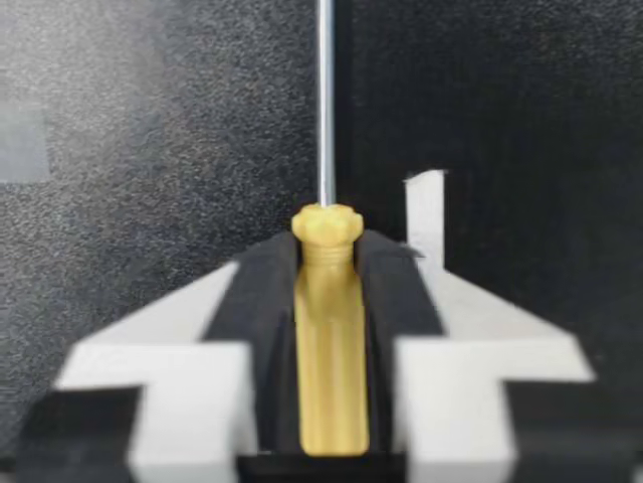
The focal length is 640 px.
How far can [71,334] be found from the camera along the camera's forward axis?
0.18 m

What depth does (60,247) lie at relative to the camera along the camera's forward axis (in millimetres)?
173

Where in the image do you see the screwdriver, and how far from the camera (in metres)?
(331, 333), 0.131 metres

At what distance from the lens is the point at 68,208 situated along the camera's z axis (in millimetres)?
170

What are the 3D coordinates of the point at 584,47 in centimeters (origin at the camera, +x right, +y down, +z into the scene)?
(6.4, -4.9, 15.4)

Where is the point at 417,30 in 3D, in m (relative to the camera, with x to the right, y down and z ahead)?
(0.024, -0.053, 0.155)

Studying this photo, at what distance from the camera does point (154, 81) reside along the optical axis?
6.34 inches

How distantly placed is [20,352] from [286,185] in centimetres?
9.0

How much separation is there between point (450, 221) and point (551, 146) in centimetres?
3.1

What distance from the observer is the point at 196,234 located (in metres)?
0.17

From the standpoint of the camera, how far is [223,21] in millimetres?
157

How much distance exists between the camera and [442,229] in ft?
0.55

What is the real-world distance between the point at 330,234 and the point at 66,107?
0.08 metres

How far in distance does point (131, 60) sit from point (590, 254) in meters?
0.13

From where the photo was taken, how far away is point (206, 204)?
168mm
